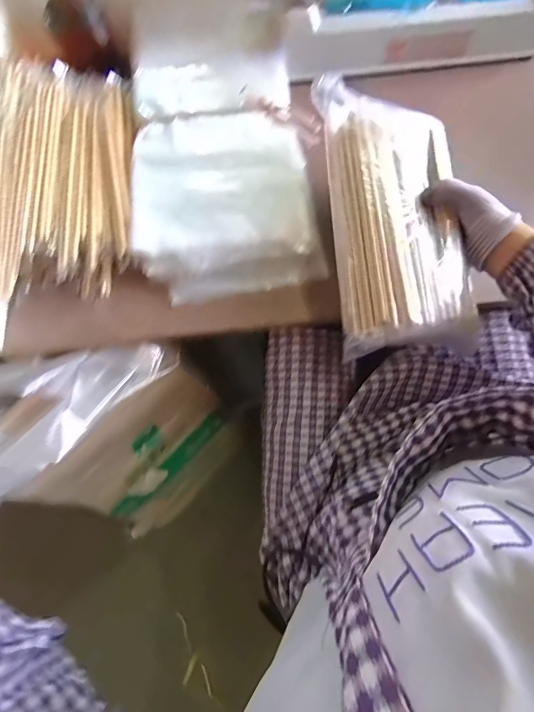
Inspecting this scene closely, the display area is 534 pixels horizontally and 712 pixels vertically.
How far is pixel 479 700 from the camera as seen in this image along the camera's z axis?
0.415 ft

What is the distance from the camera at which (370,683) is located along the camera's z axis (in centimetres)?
15.2

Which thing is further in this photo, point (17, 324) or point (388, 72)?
point (388, 72)

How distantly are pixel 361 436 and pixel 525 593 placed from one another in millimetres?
290

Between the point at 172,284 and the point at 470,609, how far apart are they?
1.326 ft

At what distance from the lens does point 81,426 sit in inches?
16.08

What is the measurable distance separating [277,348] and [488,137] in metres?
0.493

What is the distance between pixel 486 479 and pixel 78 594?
879mm

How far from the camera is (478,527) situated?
0.577 feet

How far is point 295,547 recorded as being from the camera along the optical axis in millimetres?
400

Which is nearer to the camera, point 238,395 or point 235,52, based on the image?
point 235,52

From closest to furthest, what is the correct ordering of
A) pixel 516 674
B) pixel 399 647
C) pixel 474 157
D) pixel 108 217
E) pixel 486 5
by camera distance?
pixel 516 674, pixel 399 647, pixel 108 217, pixel 486 5, pixel 474 157

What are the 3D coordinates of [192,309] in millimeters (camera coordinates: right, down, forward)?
(-93, -58, 446)

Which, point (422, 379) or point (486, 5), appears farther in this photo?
point (486, 5)

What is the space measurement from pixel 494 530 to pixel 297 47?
2.037 feet

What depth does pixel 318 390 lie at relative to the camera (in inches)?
17.59

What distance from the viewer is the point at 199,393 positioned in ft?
1.925

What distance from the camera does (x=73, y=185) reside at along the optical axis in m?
0.442

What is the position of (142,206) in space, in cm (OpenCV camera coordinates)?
(-15.2, -18.3, 43.7)

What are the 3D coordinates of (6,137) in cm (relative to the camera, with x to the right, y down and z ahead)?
(-32.4, -27.2, 44.5)

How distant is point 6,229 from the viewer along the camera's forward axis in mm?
429

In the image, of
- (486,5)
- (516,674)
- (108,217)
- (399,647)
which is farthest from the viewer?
(486,5)

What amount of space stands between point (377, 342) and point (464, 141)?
0.457 metres
